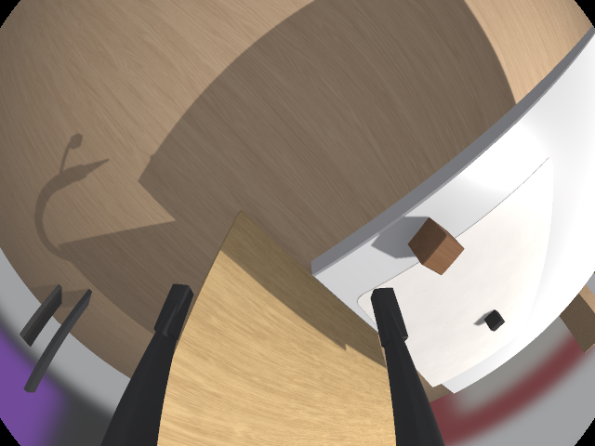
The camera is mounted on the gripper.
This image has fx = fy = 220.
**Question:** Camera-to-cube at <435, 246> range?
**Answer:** 17.9 cm

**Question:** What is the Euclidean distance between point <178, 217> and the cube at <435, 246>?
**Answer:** 96.1 cm

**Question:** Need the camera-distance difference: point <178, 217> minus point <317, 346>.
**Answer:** 19.2 cm

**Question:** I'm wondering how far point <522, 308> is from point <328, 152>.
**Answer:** 78.2 cm

